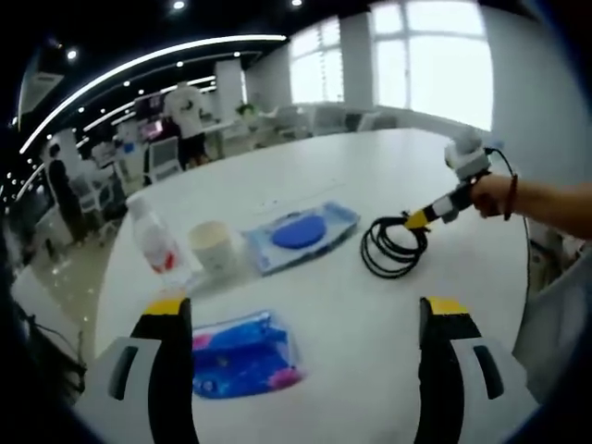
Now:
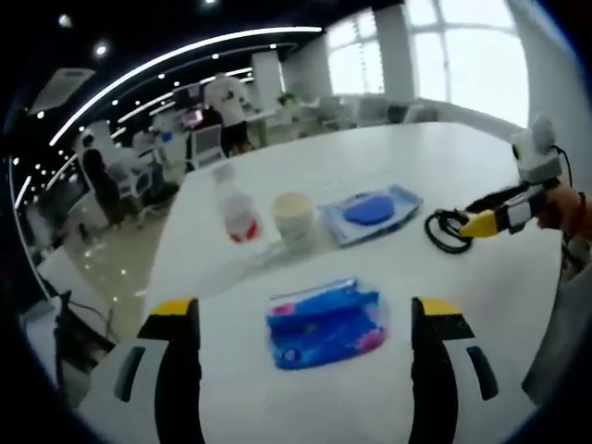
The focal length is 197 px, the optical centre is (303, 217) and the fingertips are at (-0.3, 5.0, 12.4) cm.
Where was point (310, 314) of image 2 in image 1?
[220, 349]
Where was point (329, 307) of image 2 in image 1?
[239, 343]
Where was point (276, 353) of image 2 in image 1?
[196, 382]
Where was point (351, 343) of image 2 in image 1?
[264, 380]
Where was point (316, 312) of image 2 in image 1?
[226, 347]
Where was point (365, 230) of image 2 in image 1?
[291, 255]
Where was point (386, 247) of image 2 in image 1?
[312, 273]
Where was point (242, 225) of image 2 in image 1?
[159, 257]
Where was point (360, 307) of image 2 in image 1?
[269, 345]
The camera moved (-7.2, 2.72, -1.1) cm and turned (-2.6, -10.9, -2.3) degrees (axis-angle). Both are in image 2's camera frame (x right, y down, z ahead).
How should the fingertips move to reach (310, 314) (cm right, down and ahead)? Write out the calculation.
In image 1: (220, 349)
Lens distortion: too large to triangulate
Estimated depth ≈ 19.3 cm
Right of the camera ≈ 0.7 cm
Down from the camera ≈ 10.5 cm
From the fingertips = (right, down, depth) − fingertips = (0.7, 10.5, 19.3) − (-0.3, 5.0, 12.4) = (1.0, 5.5, 6.9) cm
Between the fingers? no
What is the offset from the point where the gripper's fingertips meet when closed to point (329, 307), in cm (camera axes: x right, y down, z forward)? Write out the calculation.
In image 1: (239, 343)
Lens distortion: too large to triangulate
Estimated depth ≈ 20.3 cm
Right of the camera ≈ 2.9 cm
Down from the camera ≈ 10.2 cm
From the fingertips = (right, down, depth) − fingertips = (2.9, 10.2, 20.3) − (-0.3, 5.0, 12.4) = (3.2, 5.2, 7.9) cm
Between the fingers? no
